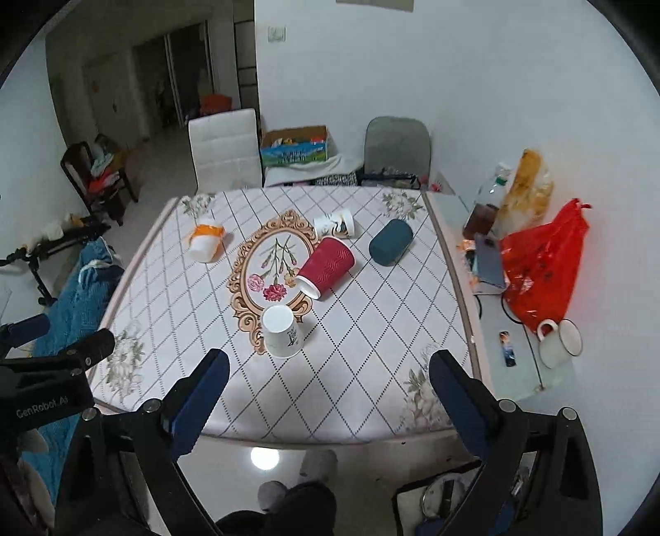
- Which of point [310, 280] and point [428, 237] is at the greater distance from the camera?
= point [428, 237]
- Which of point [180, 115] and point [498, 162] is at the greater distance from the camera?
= point [180, 115]
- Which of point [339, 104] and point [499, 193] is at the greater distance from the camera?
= point [339, 104]
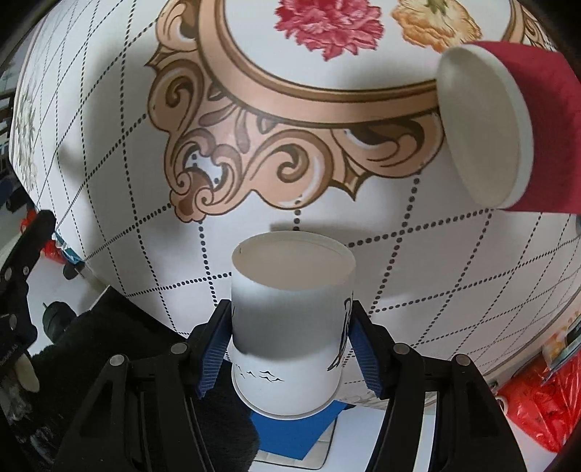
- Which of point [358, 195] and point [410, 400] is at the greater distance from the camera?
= point [358, 195]
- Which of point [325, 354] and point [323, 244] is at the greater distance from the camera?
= point [323, 244]
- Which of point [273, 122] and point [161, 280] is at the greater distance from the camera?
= point [161, 280]
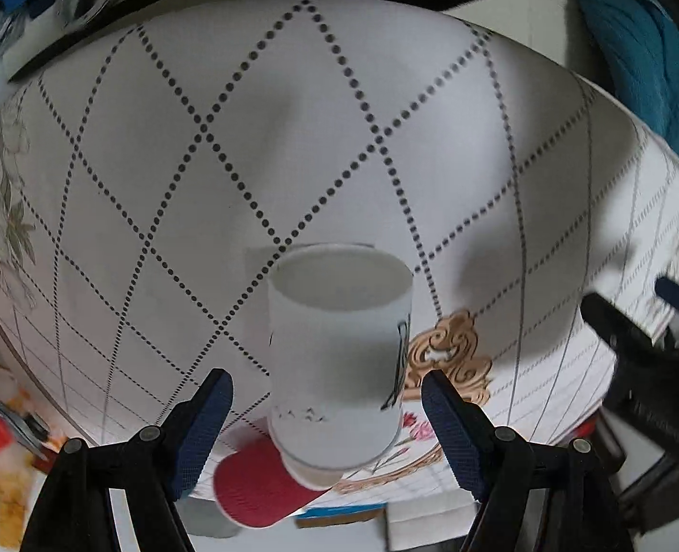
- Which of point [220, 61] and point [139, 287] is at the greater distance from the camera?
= point [139, 287]
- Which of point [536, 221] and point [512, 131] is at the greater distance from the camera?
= point [536, 221]
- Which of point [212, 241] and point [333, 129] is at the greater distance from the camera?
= point [212, 241]
